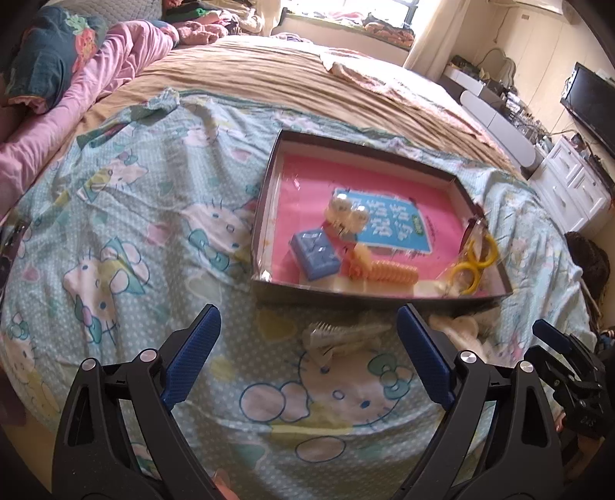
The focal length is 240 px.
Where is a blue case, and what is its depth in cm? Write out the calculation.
Location: (314, 253)
Opposite edges: (305, 230), (326, 276)
Apparent size = sqrt((326 - 305)^2 + (276 - 230)^2) = 51 px
Real size: about 4.4 cm
Depth = focal length * real size / apparent size = 240 * 4.4 / 51 = 20.7 cm
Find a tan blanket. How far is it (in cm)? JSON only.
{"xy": [288, 76], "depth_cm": 56.2}
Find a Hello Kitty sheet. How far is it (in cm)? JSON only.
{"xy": [134, 230], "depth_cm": 19.9}
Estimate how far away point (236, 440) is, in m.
0.120
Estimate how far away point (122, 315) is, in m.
0.146
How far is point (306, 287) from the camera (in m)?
0.163
